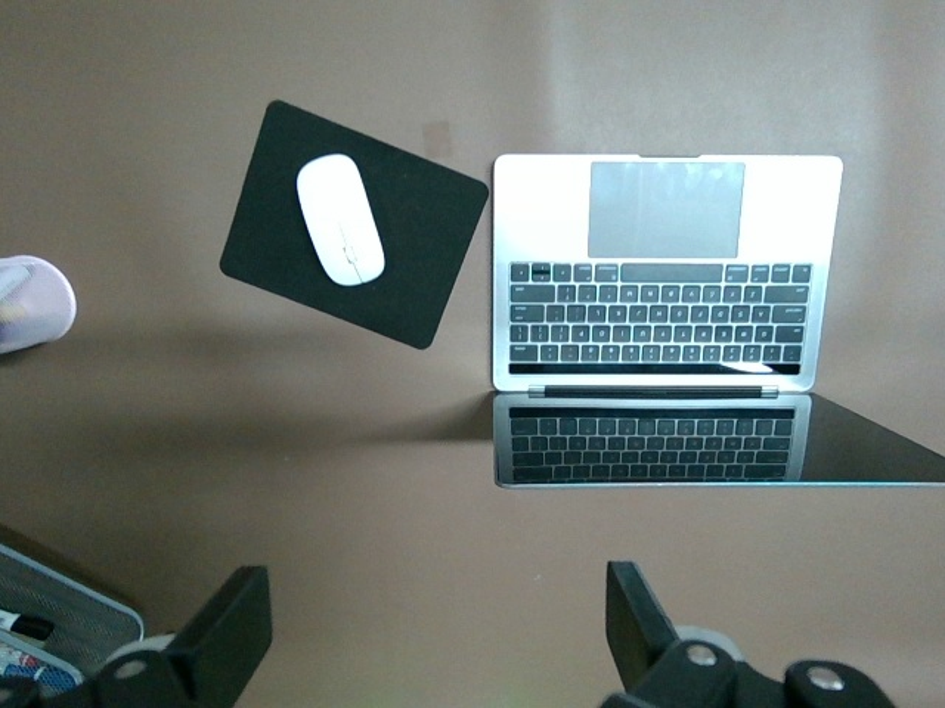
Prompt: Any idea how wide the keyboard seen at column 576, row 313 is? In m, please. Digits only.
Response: 0.091

